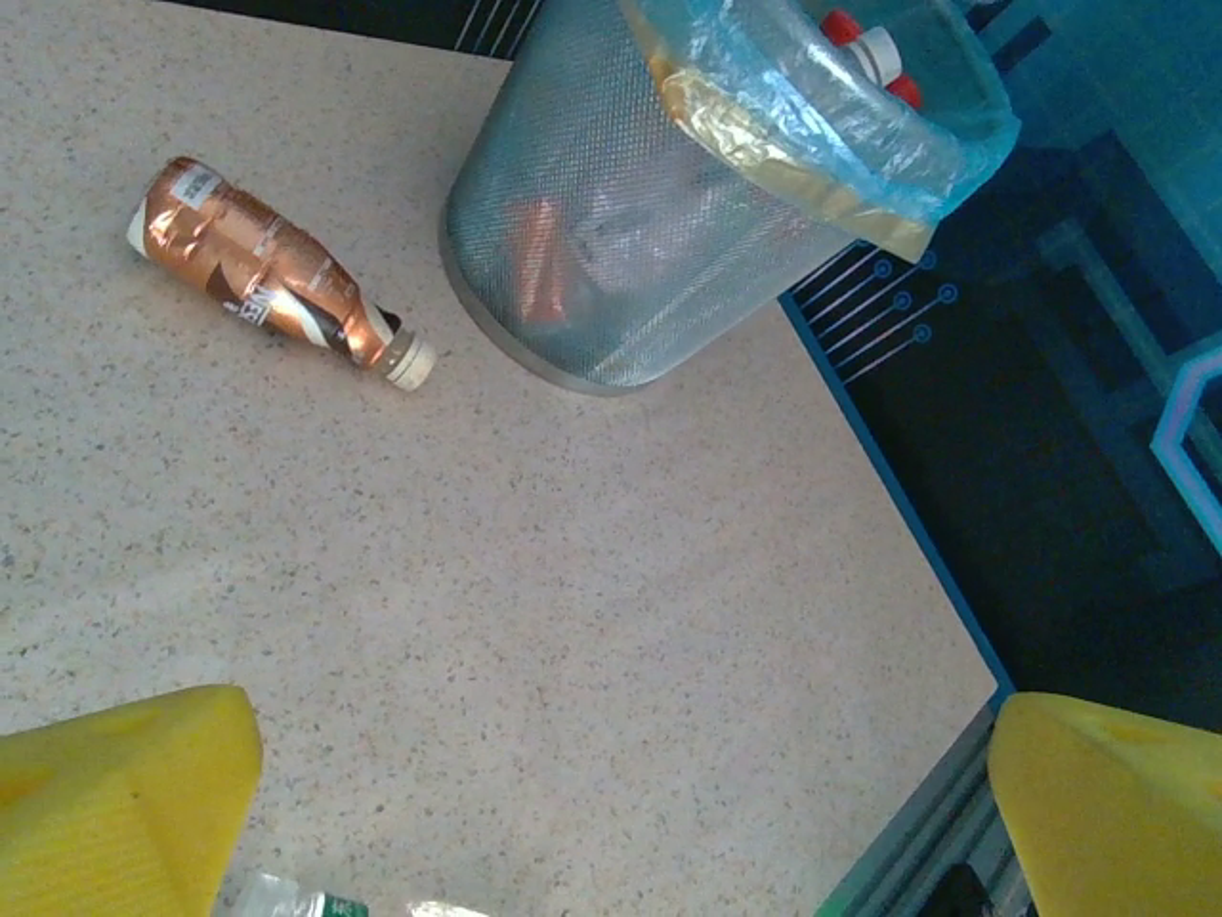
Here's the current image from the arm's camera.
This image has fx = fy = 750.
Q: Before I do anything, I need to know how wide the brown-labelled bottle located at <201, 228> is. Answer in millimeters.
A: 53 mm
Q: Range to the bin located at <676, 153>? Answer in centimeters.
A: 36.1 cm
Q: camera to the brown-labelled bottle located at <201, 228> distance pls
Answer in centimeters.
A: 36.6 cm
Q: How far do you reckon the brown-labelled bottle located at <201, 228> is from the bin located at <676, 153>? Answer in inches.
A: 9.4 in
